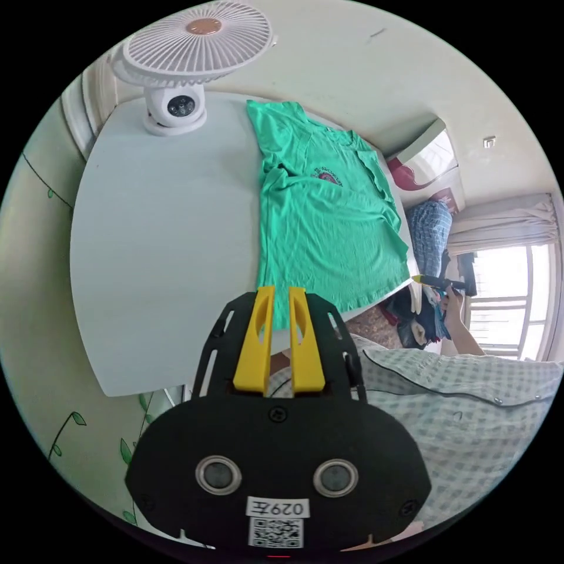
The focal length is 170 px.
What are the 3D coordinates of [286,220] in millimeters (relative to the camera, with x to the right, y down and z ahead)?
(6, -128, 300)

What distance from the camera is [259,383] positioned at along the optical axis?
2.40 inches

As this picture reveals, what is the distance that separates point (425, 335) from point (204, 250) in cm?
145.1

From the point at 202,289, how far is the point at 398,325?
122.8 cm

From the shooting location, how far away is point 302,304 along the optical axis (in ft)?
0.339

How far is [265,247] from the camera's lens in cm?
27.5

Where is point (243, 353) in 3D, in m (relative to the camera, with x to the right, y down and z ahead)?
(-0.019, 0.031, 0.073)

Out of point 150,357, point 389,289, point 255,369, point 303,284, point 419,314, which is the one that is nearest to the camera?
point 255,369

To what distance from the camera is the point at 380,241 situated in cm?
46.0

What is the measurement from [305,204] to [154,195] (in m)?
0.288

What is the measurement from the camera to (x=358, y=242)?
0.403 metres

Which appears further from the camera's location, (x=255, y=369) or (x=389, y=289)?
(x=389, y=289)

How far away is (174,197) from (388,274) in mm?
587

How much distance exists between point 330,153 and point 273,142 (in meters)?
0.211

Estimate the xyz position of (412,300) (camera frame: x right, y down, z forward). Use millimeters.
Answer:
(810, 83, 854)

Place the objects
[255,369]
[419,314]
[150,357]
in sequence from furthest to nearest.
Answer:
[419,314], [150,357], [255,369]

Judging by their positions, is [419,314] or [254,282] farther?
[419,314]

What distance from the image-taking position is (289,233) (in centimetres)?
30.1

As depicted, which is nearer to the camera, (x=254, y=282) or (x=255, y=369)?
(x=255, y=369)

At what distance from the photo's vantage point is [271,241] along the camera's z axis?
0.916 feet

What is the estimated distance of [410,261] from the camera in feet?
1.939

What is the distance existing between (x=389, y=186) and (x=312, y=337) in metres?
0.783

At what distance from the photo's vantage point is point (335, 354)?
0.239 feet
